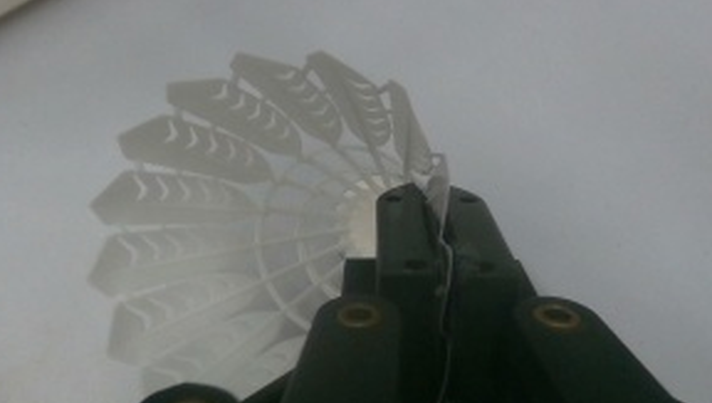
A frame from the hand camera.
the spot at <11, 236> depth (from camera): 15.0 centimetres
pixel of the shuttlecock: <258, 213>
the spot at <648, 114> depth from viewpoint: 17.9 centimetres
